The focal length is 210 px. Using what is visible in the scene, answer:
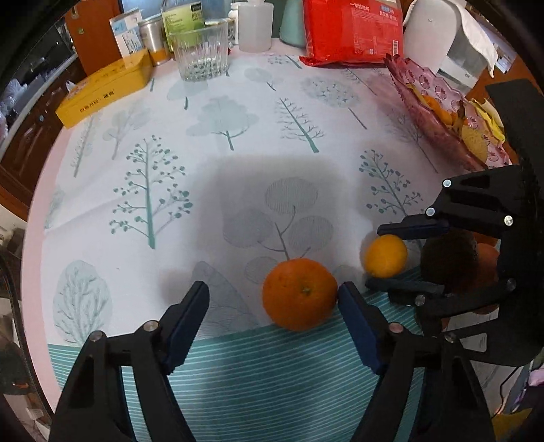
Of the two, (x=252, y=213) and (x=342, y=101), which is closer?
(x=252, y=213)

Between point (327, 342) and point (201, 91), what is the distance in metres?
0.304

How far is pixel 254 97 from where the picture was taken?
215 mm

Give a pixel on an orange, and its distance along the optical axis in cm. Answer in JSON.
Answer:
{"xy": [299, 293], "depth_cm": 10.7}

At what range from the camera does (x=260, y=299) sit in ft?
0.453

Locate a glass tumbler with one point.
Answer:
(201, 51)

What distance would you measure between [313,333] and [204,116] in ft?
0.761

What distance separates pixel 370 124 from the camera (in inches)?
8.37

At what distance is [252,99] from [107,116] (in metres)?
0.223

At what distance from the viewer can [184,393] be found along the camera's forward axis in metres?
0.108

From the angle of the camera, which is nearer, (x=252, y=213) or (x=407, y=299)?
(x=407, y=299)

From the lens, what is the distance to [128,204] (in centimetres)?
15.6

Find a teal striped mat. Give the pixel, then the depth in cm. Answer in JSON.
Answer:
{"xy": [272, 367], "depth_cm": 12.1}

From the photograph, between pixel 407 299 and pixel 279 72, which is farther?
pixel 279 72

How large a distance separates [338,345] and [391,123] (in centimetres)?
26.9

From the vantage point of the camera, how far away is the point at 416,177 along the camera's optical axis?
189mm

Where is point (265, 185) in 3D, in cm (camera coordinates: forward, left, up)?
(16.9, 0.5, 3.7)

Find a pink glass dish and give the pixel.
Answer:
(438, 112)

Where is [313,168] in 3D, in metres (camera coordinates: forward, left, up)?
(0.180, -0.039, 0.056)

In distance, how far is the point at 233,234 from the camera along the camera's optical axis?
0.502 feet

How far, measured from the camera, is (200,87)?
222mm
